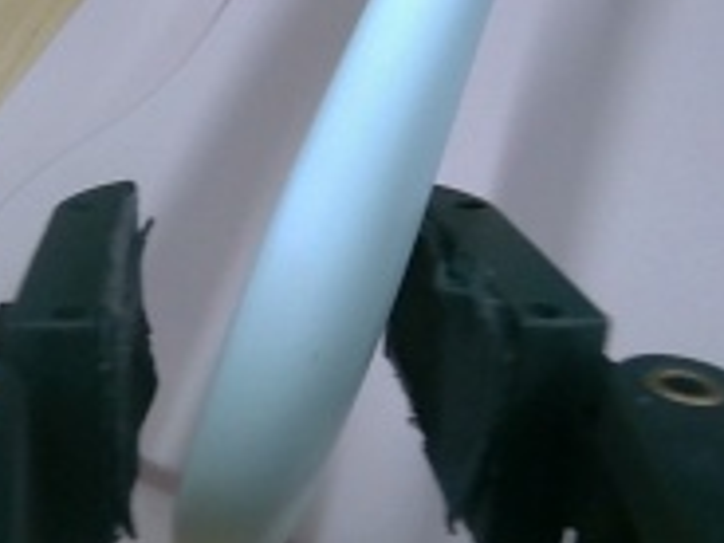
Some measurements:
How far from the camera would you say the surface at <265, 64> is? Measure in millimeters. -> 208 mm
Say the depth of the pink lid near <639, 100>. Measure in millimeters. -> 229 mm
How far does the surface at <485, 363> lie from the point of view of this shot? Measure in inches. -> 3.4 in
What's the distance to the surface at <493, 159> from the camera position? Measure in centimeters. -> 21.1 cm
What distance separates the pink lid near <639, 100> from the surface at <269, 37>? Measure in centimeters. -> 9.4 cm
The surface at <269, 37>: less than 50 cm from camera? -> yes
